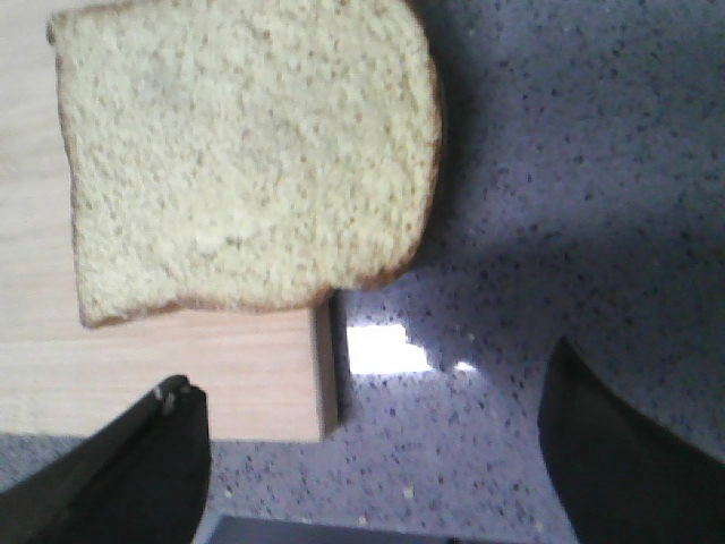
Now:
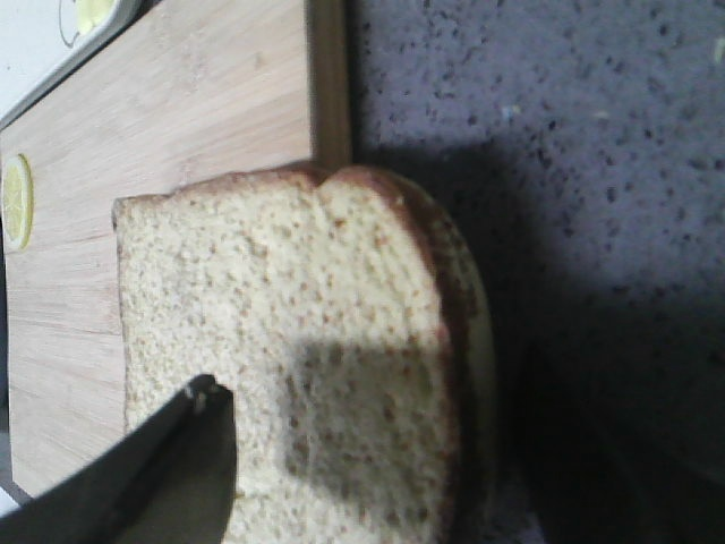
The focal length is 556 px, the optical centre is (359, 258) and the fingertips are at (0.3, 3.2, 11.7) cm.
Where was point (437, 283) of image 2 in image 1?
[426, 33]
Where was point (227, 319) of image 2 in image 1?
[226, 95]
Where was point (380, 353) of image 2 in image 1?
[380, 89]
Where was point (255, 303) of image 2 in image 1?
[259, 76]
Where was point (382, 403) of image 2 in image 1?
[382, 123]
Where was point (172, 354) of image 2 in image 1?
[149, 145]
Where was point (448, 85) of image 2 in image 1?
out of view
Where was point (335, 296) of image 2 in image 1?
[342, 55]
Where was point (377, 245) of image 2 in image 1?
[378, 14]
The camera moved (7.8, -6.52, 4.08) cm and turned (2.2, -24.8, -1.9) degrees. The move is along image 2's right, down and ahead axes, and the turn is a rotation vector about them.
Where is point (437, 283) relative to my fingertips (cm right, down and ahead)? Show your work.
Match in image 1: (426, 33)
Lens distortion: small
Corrected for the turn = (426, 33) rotated by (-2.2, 24.8, 1.9) degrees = (707, 29)
Parallax in x = 707 − 437 = 270 px
Pixels from centre = 707 − 359 = 348 px
Depth = (focal length × move right − pixels from centre × move ahead) ÷ parallax = (556 × 7.8 − 348 × 4.08) ÷ 270 = (4336.8 − 1419.84) ÷ 270 = 2916.96 ÷ 270 = 10.8 cm
Right of the camera = (x − centre x) × depth ÷ focal length = (437 − 359) × 10.8 ÷ 556 = 1.5 cm
Down from the camera = (y − centre y) × depth ÷ focal length = (283 − 258) × 10.8 ÷ 556 = 0.5 cm
From the fingertips = (right, down, depth) − fingertips = (1.5, 0.5, 10.8) − (0.3, 3.2, 11.7) = (1.2, -2.7, -0.9) cm
Between the fingers? no
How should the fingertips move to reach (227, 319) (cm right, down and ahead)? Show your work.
Match in image 1: (226, 95)
Lens distortion: small
Corrected for the turn = (226, 95) rotated by (-2.2, 24.8, 1.9) degrees = (476, 119)
Parallax in x = 476 − 227 = 249 px
Pixels from centre = 476 − 359 = 117 px
Depth = (focal length × move right − pixels from centre × move ahead) ÷ parallax = (556 × 7.8 − 117 × 4.08) ÷ 249 = (4336.8 − 477.36) ÷ 249 = 3859.44 ÷ 249 = 15.5 cm
Right of the camera = (x − centre x) × depth ÷ focal length = (227 − 359) × 15.5 ÷ 556 = -3.7 cm
Down from the camera = (y − centre y) × depth ÷ focal length = (319 − 258) × 15.5 ÷ 556 = 1.7 cm
From the fingertips = (right, down, depth) − fingertips = (-3.7, 1.7, 15.5) − (0.3, 3.2, 11.7) = (-4.0, -1.5, 3.8) cm
Between the fingers? no
